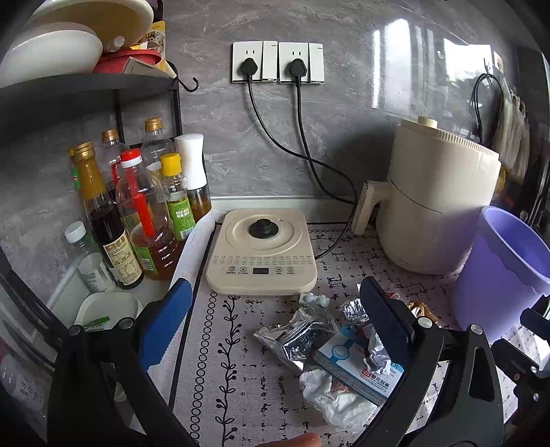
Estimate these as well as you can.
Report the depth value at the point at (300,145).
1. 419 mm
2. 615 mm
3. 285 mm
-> 1
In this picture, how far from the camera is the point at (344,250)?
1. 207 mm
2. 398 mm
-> 2
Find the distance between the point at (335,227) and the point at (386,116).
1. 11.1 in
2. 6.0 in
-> 1
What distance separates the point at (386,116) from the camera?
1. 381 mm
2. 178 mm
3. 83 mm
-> 1
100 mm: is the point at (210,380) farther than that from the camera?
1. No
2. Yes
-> 2
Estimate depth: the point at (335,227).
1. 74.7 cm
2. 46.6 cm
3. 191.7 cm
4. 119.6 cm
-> 2
